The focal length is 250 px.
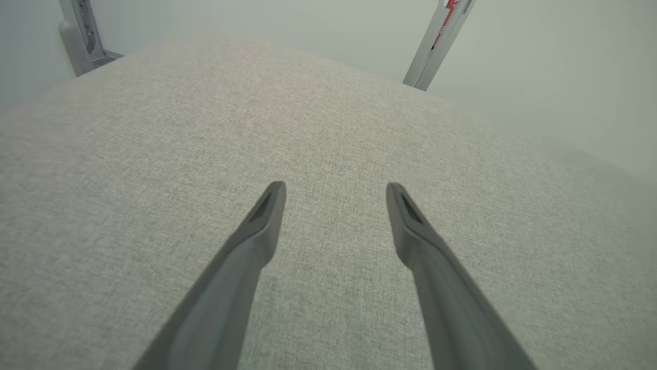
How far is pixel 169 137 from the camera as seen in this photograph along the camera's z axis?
19.9cm

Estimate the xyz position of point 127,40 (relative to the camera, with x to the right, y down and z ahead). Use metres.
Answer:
(-0.647, -0.441, 0.780)

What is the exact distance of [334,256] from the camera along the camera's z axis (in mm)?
163

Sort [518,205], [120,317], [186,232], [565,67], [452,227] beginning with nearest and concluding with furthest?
[120,317] < [186,232] < [452,227] < [518,205] < [565,67]

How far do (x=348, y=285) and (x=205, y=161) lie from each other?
0.449ft

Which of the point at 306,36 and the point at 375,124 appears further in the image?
the point at 306,36

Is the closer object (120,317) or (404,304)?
(120,317)

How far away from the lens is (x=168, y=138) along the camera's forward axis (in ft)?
0.65

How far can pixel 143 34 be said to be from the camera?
756mm

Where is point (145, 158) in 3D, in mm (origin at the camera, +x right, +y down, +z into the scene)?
(-133, -13, 180)

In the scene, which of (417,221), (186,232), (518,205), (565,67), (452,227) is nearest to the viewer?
(417,221)

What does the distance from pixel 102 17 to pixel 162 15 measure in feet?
0.75

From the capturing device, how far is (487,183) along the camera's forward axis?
0.25 metres

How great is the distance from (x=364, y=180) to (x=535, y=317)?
0.506ft

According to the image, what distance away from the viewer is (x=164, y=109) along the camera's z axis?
220 mm

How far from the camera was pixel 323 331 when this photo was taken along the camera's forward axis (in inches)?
5.37

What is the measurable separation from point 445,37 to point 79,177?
0.74m

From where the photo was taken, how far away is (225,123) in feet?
0.73

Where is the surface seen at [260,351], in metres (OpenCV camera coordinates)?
(-0.034, 0.089, 0.125)

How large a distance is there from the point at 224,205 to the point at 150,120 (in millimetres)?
110

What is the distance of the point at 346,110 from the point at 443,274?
241mm

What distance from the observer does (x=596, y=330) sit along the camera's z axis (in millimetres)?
169

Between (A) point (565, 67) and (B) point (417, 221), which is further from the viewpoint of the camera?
(A) point (565, 67)
